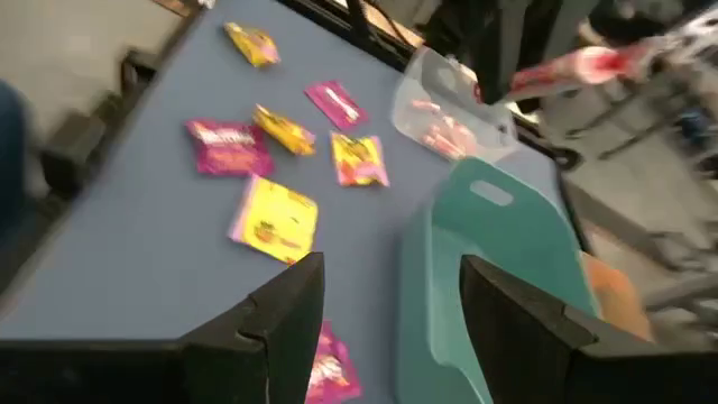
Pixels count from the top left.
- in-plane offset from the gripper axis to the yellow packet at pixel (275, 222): left 9.6 centimeters / down 8.8 centimeters
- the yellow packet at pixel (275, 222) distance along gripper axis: 23.3 centimeters
